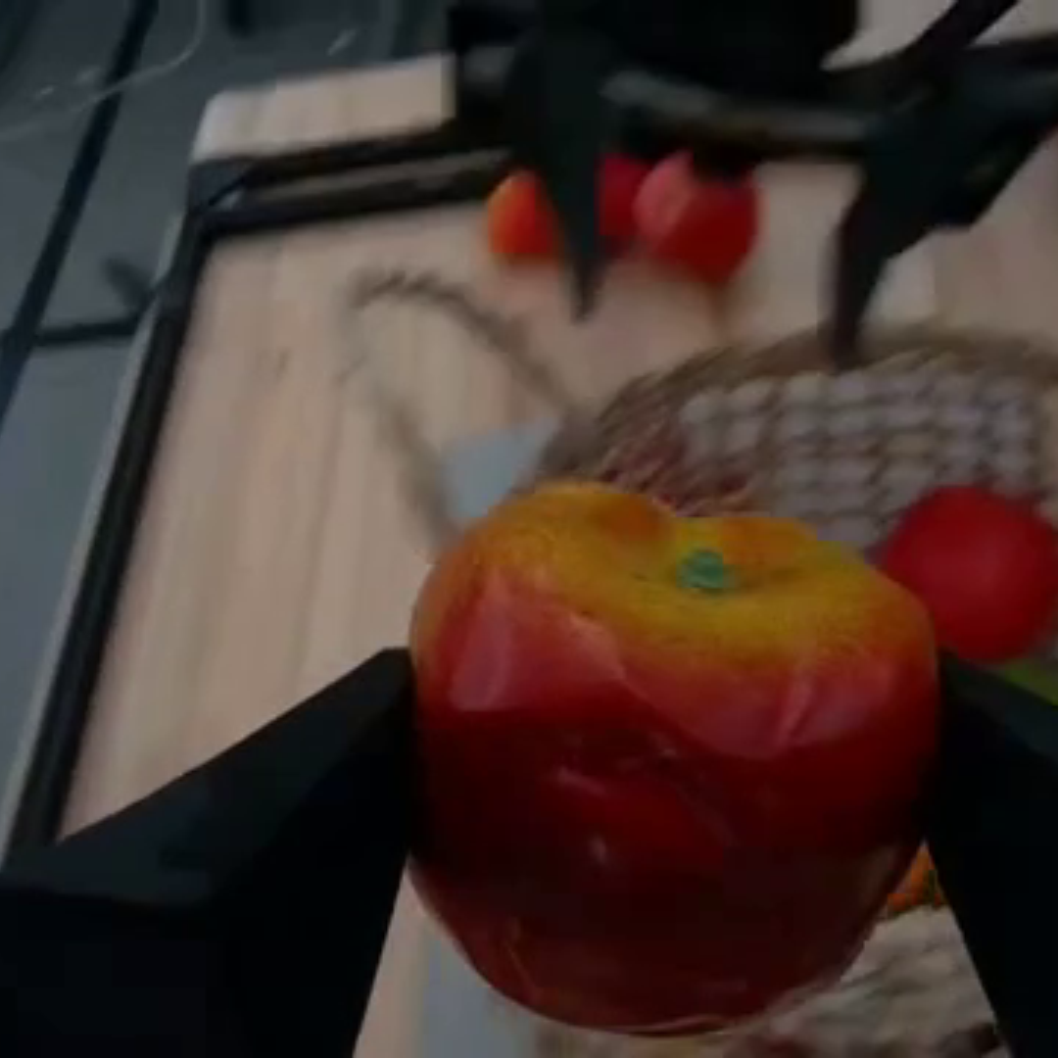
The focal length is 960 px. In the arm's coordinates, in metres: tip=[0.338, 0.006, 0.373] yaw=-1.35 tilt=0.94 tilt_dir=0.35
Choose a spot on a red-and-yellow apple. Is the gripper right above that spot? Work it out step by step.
Red-and-yellow apple: at (668, 747)
Where the gripper would land: (678, 703)
Gap right in the image ≈ 0.001 m
Gap up in the image ≈ -0.014 m
Image right, in the arm's axes = (cos(yaw), sin(yaw)) = (cos(-1.35), sin(-1.35)) = (0.219, -0.976)
Image up, in the arm's axes = (-sin(yaw), cos(yaw)) = (0.976, 0.219)
Move = gap right * image right + gap up * image up = 0.001 * (0.219, -0.976) + (-0.014) * (0.976, 0.219) = (-0.013, -0.004) m
Target = tip + move = (0.338, 0.006) + (-0.013, -0.004) = (0.325, 0.002) m
Distance to move = sqrt((-0.013)^2 + (-0.004)^2) = 0.014 m
Lined up (within 0.02 m)? 0.014 < 0.02, so yes
